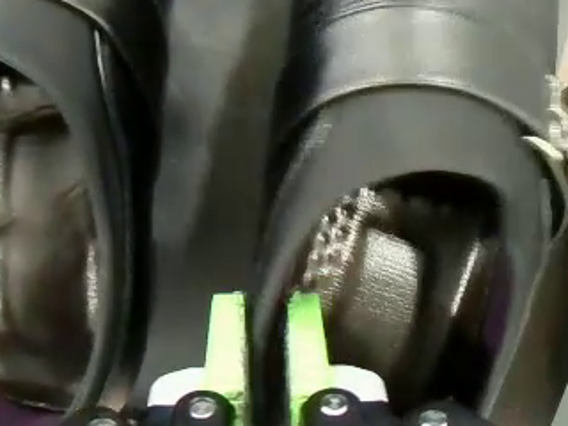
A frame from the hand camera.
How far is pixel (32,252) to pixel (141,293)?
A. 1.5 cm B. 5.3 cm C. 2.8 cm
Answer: B.
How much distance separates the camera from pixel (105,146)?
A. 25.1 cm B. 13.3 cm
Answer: B.
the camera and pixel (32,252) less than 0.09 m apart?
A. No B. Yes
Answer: A.
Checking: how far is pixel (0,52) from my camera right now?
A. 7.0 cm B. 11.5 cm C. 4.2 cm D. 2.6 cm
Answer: B.
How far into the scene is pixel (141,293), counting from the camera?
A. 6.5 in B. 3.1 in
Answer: A.
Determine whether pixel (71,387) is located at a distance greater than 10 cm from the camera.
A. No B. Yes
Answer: B.
